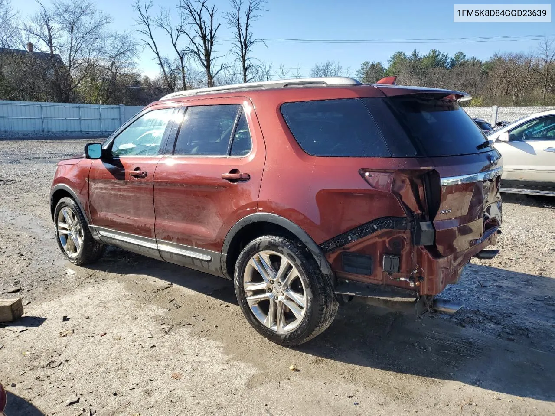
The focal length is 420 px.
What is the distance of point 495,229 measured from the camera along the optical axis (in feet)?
11.0

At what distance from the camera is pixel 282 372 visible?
295cm

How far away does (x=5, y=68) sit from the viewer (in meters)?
33.8

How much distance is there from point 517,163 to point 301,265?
6.93 metres

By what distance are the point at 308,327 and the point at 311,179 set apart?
107cm

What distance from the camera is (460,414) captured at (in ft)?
8.16

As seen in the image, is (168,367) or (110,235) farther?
(110,235)

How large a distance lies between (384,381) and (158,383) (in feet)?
4.99

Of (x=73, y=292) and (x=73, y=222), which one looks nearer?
(x=73, y=292)

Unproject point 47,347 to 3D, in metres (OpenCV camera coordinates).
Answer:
(-1.78, 1.08, 3.26)

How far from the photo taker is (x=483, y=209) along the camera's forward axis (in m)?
3.02

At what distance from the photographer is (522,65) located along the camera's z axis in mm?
34719

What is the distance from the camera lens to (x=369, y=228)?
271 cm

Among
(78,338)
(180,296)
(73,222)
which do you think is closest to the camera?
(78,338)

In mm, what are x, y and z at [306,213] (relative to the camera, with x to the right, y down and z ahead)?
(201, 41, 2932)

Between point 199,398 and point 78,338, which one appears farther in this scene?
point 78,338

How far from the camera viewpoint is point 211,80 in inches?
1380

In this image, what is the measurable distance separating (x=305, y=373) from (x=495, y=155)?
2217 mm

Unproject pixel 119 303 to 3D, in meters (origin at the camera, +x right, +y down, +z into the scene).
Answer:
(-1.53, 0.92, 4.06)

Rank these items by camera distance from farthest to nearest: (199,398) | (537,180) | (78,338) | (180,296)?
(537,180)
(180,296)
(78,338)
(199,398)

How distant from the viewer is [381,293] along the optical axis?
2.75 meters

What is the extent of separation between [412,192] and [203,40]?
119 feet

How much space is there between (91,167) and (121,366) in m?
2.54
